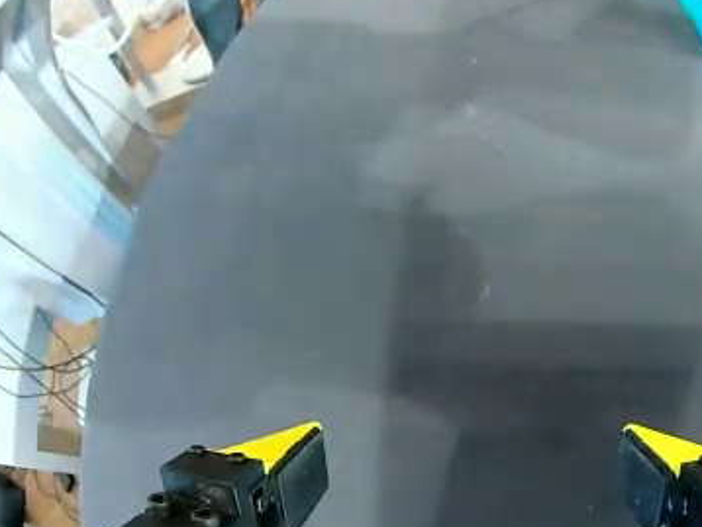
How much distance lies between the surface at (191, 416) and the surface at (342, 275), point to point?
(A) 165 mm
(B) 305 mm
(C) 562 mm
(A)
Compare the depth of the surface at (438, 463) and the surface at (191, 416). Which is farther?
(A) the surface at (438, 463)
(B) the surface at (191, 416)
(B)
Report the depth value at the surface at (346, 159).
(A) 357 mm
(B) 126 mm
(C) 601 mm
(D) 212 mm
(A)
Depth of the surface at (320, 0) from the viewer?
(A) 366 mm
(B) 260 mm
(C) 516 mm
(C)
